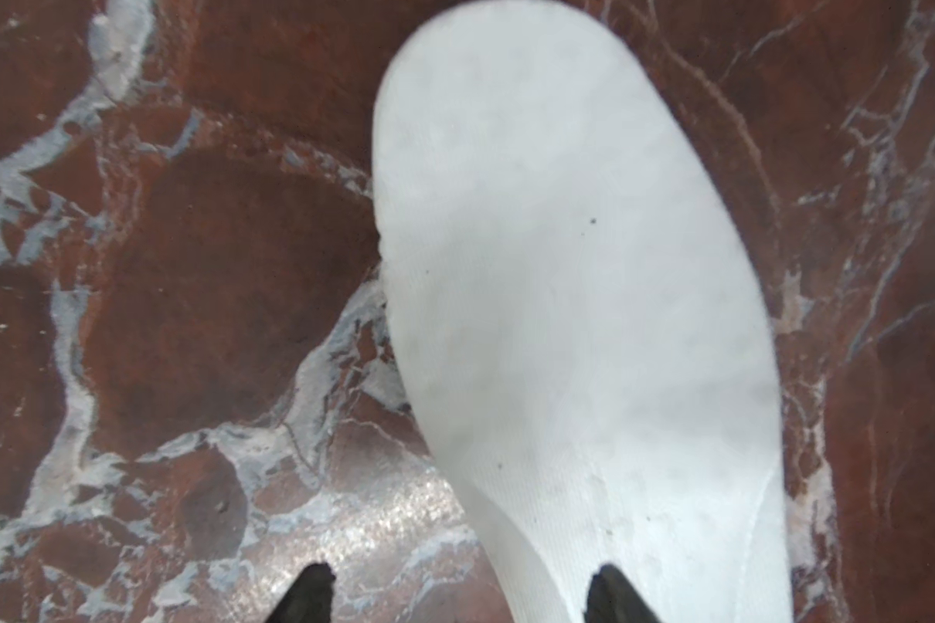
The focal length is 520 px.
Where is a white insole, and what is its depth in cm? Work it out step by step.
Pixel: (572, 306)
Endpoints: (419, 424), (773, 345)
Span in pixels = √((773 - 419)² + (424 - 345)²) = 363 px
Actual span ≈ 8.1 cm
Depth = focal length · actual span / span in pixels = 520 · 8.1 / 363 = 11.6 cm
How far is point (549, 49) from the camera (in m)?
0.11
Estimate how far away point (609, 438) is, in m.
0.12
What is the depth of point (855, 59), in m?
0.11
